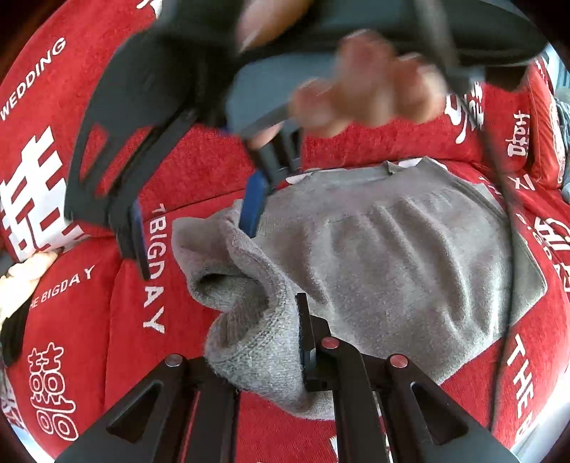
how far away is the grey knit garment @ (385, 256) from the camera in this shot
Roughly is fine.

0.20 m

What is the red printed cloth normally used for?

covering furniture or bedding

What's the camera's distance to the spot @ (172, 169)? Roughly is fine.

0.27 m

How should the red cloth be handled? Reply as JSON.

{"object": "red cloth", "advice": "grip an edge gently and smooth out wrinkles without snagging it"}

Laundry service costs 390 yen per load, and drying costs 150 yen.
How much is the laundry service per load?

390 yen

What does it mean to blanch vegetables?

boil briefly, then cool quickly

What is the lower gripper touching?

soft grey fabric

